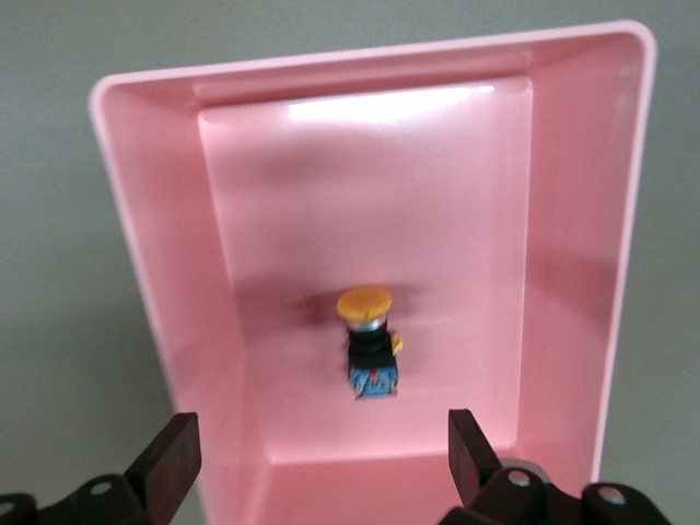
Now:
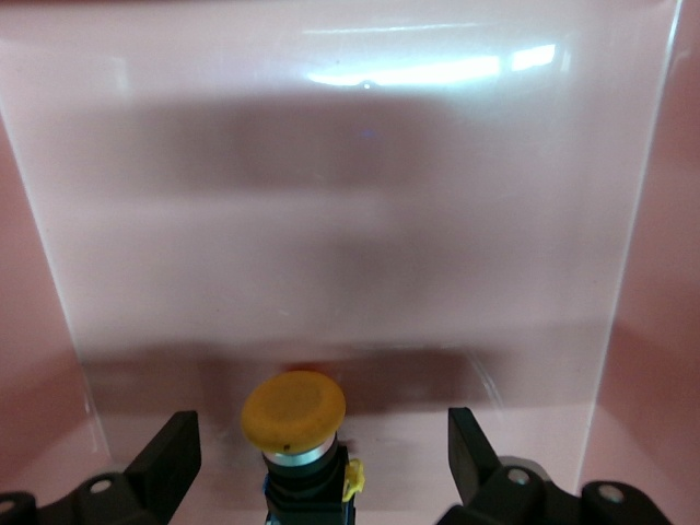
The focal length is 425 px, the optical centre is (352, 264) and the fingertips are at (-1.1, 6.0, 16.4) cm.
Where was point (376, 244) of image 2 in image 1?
[397, 213]
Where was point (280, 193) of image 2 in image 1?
[344, 188]
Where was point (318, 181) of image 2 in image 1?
[364, 180]
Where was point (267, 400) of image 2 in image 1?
[350, 297]
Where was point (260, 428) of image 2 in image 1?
[347, 310]
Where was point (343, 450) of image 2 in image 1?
[387, 333]
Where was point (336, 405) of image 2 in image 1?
[386, 298]
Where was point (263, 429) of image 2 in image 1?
[349, 310]
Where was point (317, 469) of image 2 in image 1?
[377, 335]
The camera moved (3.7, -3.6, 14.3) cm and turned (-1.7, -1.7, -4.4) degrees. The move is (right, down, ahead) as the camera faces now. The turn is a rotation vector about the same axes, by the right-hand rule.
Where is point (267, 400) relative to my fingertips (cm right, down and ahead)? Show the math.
Match in image 1: (350, 297)
Lens distortion: small
With the camera's turn undone = (350, 297) rotated by (1.7, 1.7, 4.4) degrees = (361, 285)
Shift in y = 285 − 400 = -115 px
Pixels from centre = 285 − 264 = 21 px
Depth = (focal length × move down − pixels from centre × move ahead) ÷ shift = (425 × (-3.6) − 21 × 14.3) ÷ (-115) = (-1530 − 300.3) ÷ (-115) = -1830.3 ÷ (-115) = 15.9 cm
Right of the camera = (x − centre x) × depth ÷ focal length = (267 − 352) × 15.9 ÷ 425 = -3.2 cm
Down from the camera = (y − centre y) × depth ÷ focal length = (400 − 264) × 15.9 ÷ 425 = 5.1 cm
From the fingertips = (right, down, depth) − fingertips = (-3.2, 5.1, 15.9) − (-1.1, 6.0, 16.4) = (-2.1, -0.9, -0.5) cm
Between the fingers? maybe
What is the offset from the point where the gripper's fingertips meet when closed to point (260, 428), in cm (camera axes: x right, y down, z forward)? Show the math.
Match in image 1: (347, 310)
Lens distortion: small
With the camera's turn undone = (347, 310) rotated by (1.7, 1.7, 4.4) degrees = (357, 297)
Shift in y = 297 − 428 = -131 px
Pixels from centre = 297 − 264 = 33 px
Depth = (focal length × move down − pixels from centre × move ahead) ÷ shift = (425 × (-3.6) − 33 × 14.3) ÷ (-131) = (-1530 − 471.9) ÷ (-131) = -2001.9 ÷ (-131) = 15.3 cm
Right of the camera = (x − centre x) × depth ÷ focal length = (260 − 352) × 15.3 ÷ 425 = -3.3 cm
Down from the camera = (y − centre y) × depth ÷ focal length = (428 − 264) × 15.3 ÷ 425 = 5.9 cm
From the fingertips = (right, down, depth) − fingertips = (-3.3, 5.9, 15.3) − (-1.1, 6.0, 16.4) = (-2.2, -0.1, -1.1) cm
Between the fingers? maybe
